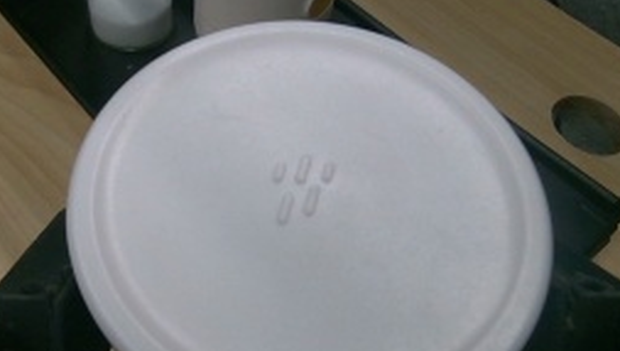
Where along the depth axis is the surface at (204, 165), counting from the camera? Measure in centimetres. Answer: 6.6 centimeters
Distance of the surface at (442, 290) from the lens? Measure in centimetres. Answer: 6.3 centimeters
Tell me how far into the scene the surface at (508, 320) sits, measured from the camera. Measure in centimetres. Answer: 6.2 centimeters
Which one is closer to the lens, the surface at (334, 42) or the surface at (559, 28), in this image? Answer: the surface at (334, 42)
